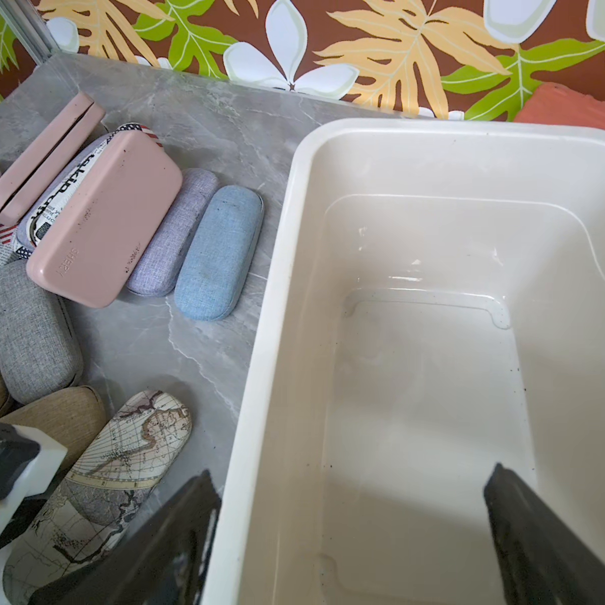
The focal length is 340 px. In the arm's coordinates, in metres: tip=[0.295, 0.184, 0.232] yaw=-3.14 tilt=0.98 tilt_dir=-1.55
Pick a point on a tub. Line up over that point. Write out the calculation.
Tub: at (462, 129)
Where the gripper would land: (349, 503)
Error right in the image ≈ 0.072 m
Error up in the image ≈ 0.193 m
Image right, in the arm's axes = (cos(yaw), sin(yaw)) = (cos(-3.14), sin(-3.14)) = (-1.000, -0.002)
Image up, in the arm's axes = (-sin(yaw), cos(yaw)) = (0.002, -1.000)
Move = error right × image right + error up × image up = 0.072 × (-1.000, -0.002) + 0.193 × (0.002, -1.000) = (-0.072, -0.193) m
Target = tip + move = (0.295, 0.184) + (-0.072, -0.193) = (0.223, -0.009) m
Length of the move = √((-0.072)² + (-0.193)²) = 0.206 m
Already lined up (within 0.02 m)? 0.206 ≥ 0.02, so no
